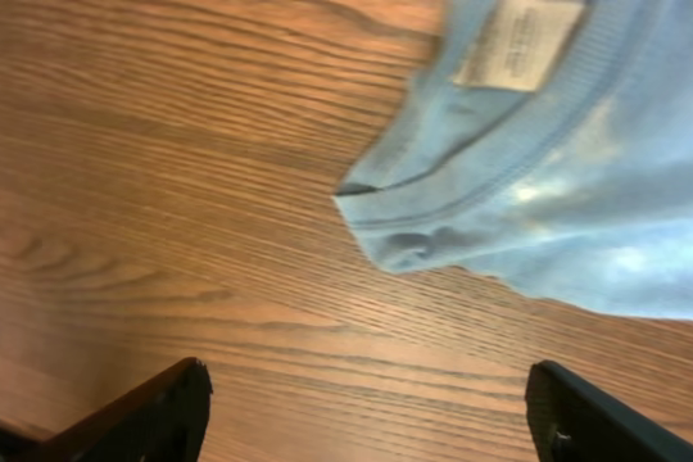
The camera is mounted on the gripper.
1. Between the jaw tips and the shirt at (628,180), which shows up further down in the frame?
the jaw tips
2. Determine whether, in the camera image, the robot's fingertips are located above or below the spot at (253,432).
above
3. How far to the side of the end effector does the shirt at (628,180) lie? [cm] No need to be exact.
right 11 cm
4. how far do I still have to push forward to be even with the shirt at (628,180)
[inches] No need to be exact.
4 in
